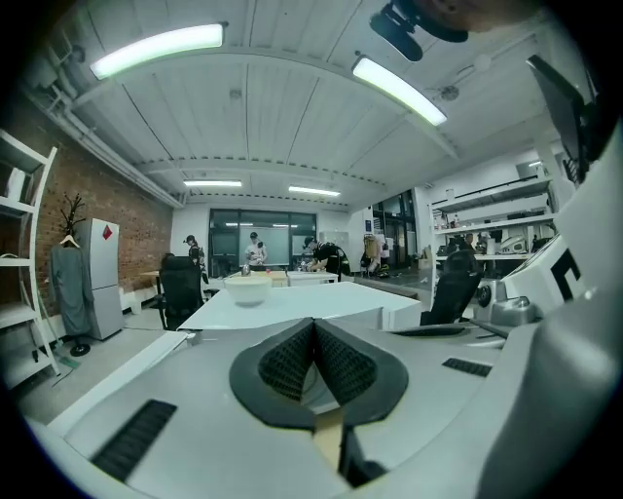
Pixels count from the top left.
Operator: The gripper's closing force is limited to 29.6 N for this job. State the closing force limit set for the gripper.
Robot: The closing force limit is 29.6 N.
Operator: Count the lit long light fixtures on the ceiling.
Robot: There are four lit long light fixtures on the ceiling.
Operator: Depth estimate for the point at (x=275, y=166), please.
Robot: 8.5 feet.
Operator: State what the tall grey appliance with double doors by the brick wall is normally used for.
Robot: It looks like a refrigerator, which is normally used to keep food and drinks cold.
Operator: Given the point at (x=414, y=134) and the point at (x=306, y=167), return the one closer to the camera.
Robot: The point at (x=414, y=134).
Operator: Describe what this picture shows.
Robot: A wide fisheye view from a gripper shows a workshop-like room with white tables, shelves, black office chairs, a brick wall and a few people in the background.
Operator: depth of the point at (x=248, y=286)
Robot: 0.9 feet.
